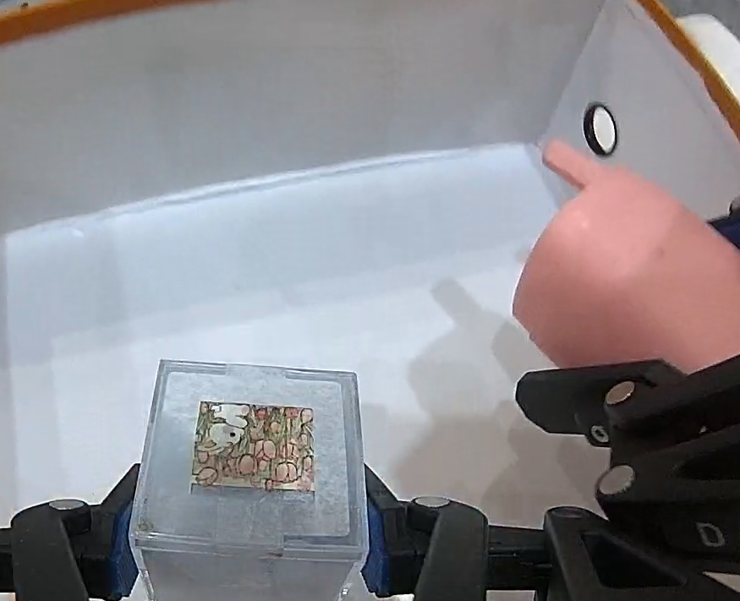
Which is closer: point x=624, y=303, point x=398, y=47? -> Point x=624, y=303.
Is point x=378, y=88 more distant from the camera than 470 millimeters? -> No.
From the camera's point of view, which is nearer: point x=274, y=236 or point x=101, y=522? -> Point x=101, y=522.
